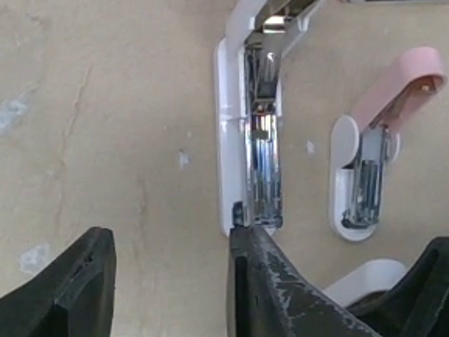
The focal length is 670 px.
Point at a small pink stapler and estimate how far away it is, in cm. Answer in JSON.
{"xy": [367, 131], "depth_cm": 34.3}
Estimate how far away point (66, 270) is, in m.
0.11
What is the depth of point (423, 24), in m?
0.39
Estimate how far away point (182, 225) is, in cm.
33.5
